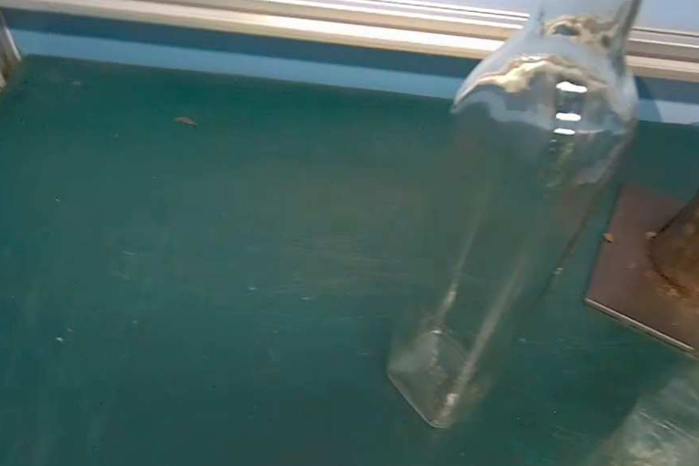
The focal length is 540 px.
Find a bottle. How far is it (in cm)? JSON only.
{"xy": [546, 100], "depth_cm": 17.0}
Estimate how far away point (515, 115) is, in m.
0.176
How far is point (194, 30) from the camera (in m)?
0.475
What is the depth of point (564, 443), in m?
0.313
